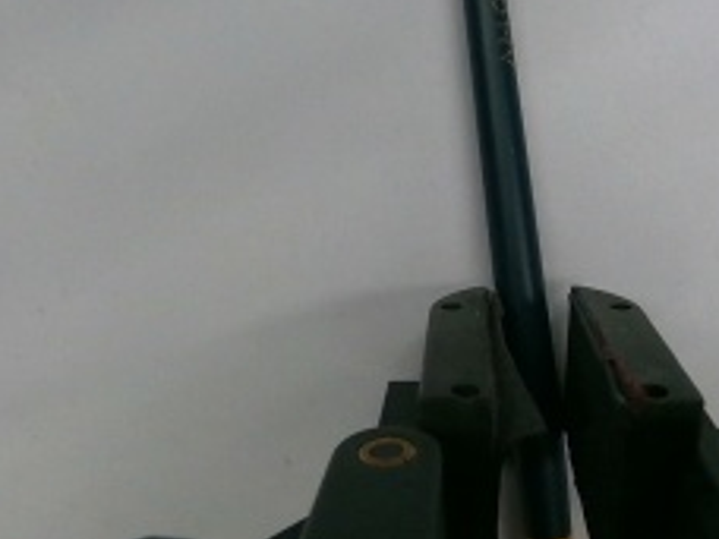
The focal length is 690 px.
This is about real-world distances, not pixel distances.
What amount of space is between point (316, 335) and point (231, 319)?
0.044 feet

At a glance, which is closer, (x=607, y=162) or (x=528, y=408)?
(x=528, y=408)

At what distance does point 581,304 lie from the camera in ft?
0.280

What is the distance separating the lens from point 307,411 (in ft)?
0.361

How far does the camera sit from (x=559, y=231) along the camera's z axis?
102mm

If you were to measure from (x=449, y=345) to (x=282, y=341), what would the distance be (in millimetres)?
38

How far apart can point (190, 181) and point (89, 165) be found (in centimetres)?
1.5

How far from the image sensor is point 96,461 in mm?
115

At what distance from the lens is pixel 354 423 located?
0.109 metres

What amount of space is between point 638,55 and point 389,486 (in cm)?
7.4

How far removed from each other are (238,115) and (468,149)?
0.113 feet

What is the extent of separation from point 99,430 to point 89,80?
0.053 meters

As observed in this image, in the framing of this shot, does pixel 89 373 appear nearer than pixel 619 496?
No

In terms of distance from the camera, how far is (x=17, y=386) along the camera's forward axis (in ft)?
0.377

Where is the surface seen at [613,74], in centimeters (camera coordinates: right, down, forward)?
(3.8, -2.9, 9.9)

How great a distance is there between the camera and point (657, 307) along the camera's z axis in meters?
0.102

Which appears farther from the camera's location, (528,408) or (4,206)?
(4,206)

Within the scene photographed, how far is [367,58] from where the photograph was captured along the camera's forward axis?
10.4 centimetres

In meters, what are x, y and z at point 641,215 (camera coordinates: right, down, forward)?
(0.043, -0.008, 0.101)

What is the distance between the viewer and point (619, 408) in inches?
2.65

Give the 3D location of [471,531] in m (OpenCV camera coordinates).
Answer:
(0.012, 0.028, 0.071)
